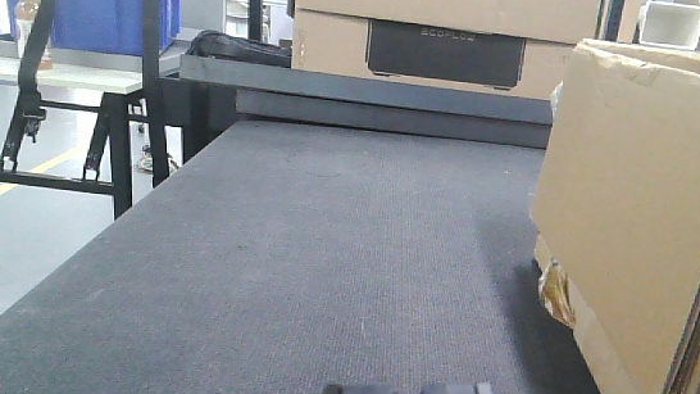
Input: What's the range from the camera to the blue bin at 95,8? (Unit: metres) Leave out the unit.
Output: 1.314
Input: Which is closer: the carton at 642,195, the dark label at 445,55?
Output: carton
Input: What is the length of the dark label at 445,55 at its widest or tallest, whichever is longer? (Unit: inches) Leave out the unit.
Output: 9.3
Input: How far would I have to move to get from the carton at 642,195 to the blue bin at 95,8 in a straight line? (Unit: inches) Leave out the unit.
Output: 51.5
